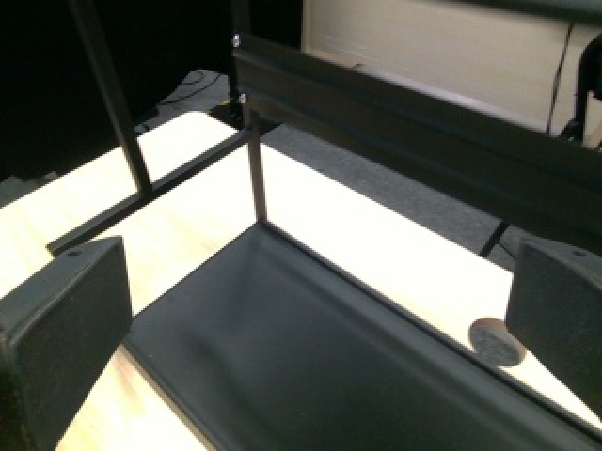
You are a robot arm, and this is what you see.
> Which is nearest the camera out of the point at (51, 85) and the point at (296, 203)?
point at (296, 203)
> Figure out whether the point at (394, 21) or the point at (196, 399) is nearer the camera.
point at (196, 399)
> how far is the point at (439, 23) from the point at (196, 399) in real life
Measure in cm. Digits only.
164.0
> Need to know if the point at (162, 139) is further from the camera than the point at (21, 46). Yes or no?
no
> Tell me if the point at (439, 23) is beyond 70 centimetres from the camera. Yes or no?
yes
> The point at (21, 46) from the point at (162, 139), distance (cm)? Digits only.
72.2
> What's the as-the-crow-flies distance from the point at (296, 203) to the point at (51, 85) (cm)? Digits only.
97.5
